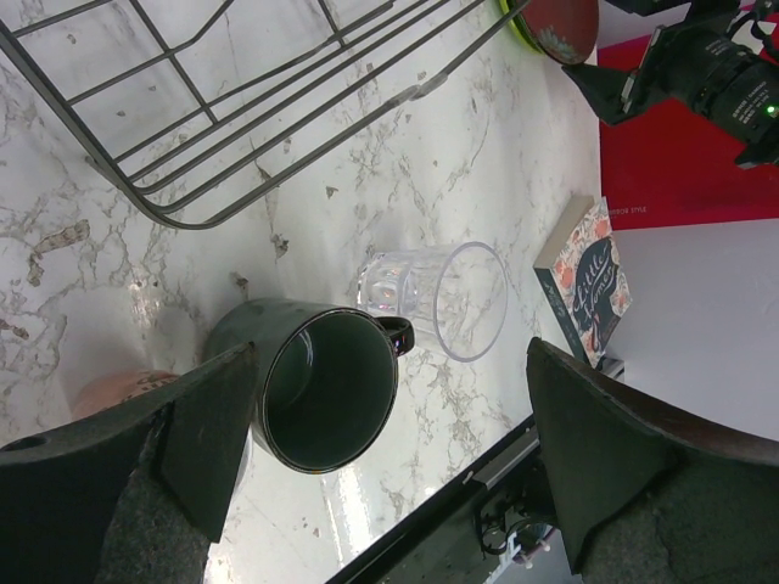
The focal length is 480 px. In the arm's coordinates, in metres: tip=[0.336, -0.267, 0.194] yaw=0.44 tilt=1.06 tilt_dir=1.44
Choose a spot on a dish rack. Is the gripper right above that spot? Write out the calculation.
Dish rack: at (353, 41)
Where the gripper would land: (180, 313)
Offset right in the picture ≈ 0.124 m
Offset up in the picture ≈ 0.193 m
Picture right, in the arm's axes = (cos(yaw), sin(yaw)) = (cos(0.44), sin(0.44)) = (0.905, 0.426)
Picture up, in the arm's axes = (-sin(yaw), cos(yaw)) = (-0.426, 0.905)
Move = offset right × picture right + offset up × picture up = 0.124 × (0.905, 0.426) + 0.193 × (-0.426, 0.905) = (0.030, 0.227) m
New position = tip + move = (0.336, -0.267) + (0.030, 0.227) = (0.366, -0.040) m
Length of the move = √(0.030² + 0.227²) = 0.229 m
Lined up (within 0.02 m)? 0.229 ≥ 0.02, so no
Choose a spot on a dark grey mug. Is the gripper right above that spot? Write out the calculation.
Dark grey mug: at (329, 358)
Where the gripper would land: (180, 313)
Offset right in the picture ≈ 0.089 m
Offset up in the picture ≈ -0.035 m
Picture right, in the arm's axes = (cos(yaw), sin(yaw)) = (cos(0.44), sin(0.44)) = (0.905, 0.426)
Picture up, in the arm's axes = (-sin(yaw), cos(yaw)) = (-0.426, 0.905)
Move = offset right × picture right + offset up × picture up = 0.089 × (0.905, 0.426) + (-0.035) × (-0.426, 0.905) = (0.095, 0.006) m
New position = tip + move = (0.336, -0.267) + (0.095, 0.006) = (0.431, -0.261) m
Length of the move = √(0.095² + 0.006²) = 0.095 m
Lined up (within 0.02 m)? 0.095 ≥ 0.02, so no
